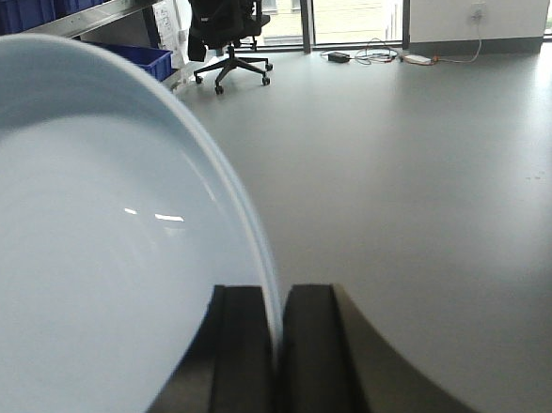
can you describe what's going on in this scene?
a big pale bluish-white rounded object fills the left side up close, with dark gripper fingers at the bottom. behind it is a wide, mostly empty grey floor. at the back there are blue bins, some cables on the floor and windows.
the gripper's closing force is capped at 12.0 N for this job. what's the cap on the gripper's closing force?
12.0 N
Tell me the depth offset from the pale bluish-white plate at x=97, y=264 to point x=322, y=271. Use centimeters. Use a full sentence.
The camera's distance to point x=322, y=271 is greater than its distance to the pale bluish-white plate at x=97, y=264 by 145.6 centimetres.
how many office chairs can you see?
just one
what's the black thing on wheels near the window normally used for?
it's an office chair, used for sitting on, usually at a desk.
